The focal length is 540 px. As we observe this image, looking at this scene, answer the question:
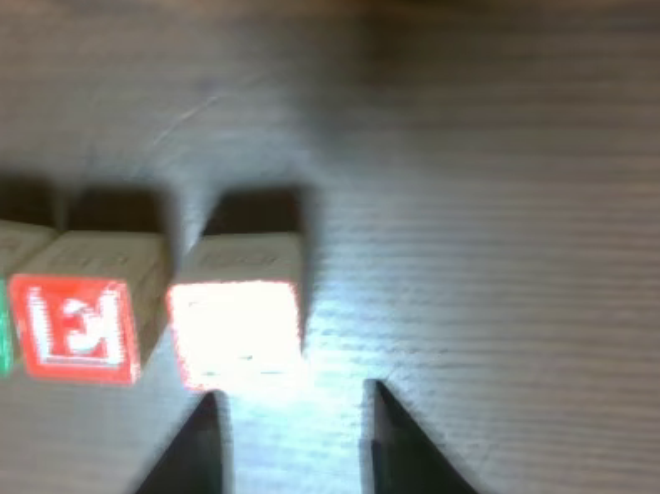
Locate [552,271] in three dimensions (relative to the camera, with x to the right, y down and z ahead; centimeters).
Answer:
(6.0, 0.7, 15.4)

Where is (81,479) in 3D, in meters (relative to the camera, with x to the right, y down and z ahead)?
(-0.090, 0.084, 0.190)

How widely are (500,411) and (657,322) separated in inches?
1.99

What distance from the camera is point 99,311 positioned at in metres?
0.127

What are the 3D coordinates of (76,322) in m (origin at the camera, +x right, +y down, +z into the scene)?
(-0.063, 0.019, 0.129)

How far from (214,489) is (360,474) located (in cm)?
12.1

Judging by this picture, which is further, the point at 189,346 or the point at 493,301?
the point at 493,301

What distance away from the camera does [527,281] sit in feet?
0.511

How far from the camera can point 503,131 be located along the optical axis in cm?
14.0

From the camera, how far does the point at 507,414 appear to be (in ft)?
0.568

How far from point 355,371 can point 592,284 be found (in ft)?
0.234

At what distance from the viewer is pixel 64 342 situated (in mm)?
131

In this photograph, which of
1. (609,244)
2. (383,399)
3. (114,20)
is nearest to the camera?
(383,399)

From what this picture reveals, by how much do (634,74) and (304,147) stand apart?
8.1 centimetres

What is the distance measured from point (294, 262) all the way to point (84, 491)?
129 millimetres

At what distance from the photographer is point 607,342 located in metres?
0.163

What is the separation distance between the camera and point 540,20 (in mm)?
130

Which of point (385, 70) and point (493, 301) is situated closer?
point (385, 70)

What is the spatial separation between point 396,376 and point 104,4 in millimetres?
132

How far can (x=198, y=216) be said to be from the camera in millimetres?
150

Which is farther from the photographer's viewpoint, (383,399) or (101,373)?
(101,373)

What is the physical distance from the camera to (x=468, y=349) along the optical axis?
16.4 centimetres

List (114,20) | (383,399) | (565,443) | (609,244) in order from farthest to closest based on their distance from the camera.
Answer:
1. (565,443)
2. (609,244)
3. (114,20)
4. (383,399)
